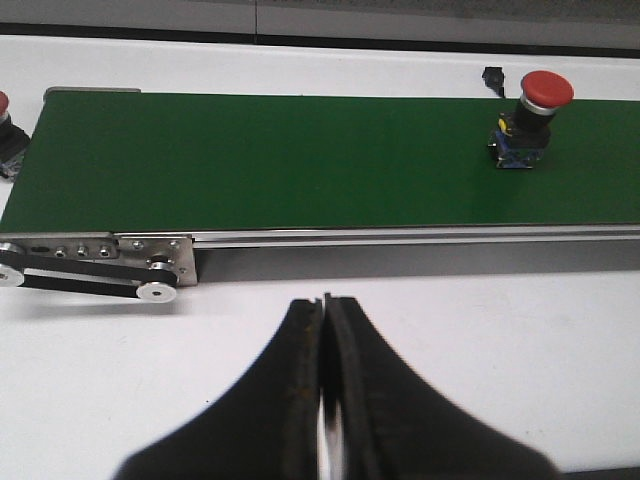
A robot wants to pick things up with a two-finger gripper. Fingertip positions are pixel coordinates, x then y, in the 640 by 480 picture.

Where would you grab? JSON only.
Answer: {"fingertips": [[486, 118], [577, 115]]}

